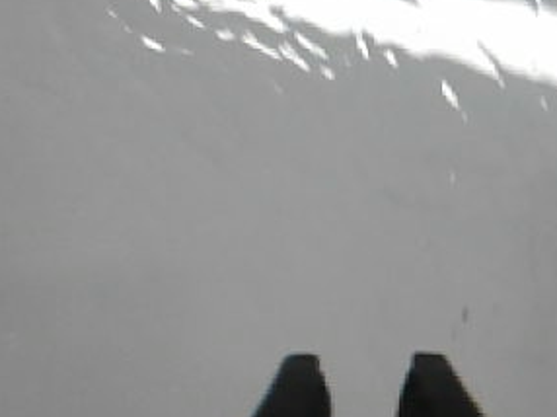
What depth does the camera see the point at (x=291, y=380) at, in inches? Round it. Approx. 4 in
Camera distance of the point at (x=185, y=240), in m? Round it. Approx. 0.25 m
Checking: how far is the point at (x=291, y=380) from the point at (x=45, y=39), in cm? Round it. Approx. 17 cm
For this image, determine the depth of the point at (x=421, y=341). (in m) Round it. Approx. 0.27 m
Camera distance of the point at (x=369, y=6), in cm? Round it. Approx. 28 cm
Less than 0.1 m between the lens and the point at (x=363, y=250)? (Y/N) N
